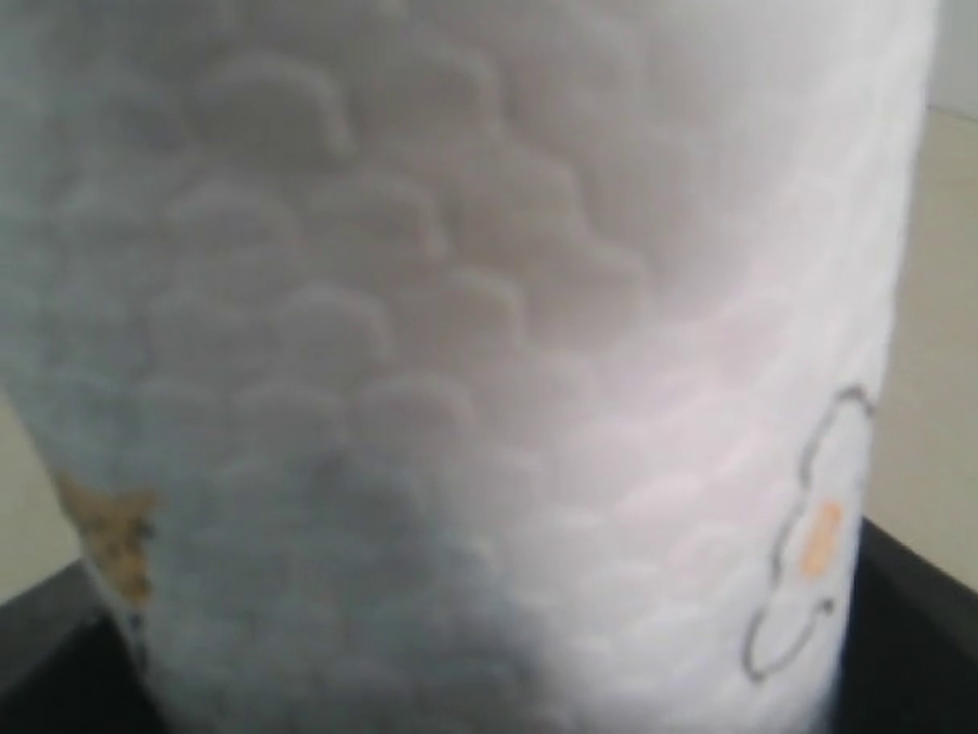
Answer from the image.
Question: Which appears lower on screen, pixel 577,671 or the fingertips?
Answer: Pixel 577,671.

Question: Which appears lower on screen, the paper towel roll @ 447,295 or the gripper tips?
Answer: The gripper tips.

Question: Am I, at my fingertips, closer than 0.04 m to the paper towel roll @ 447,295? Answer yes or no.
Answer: No.

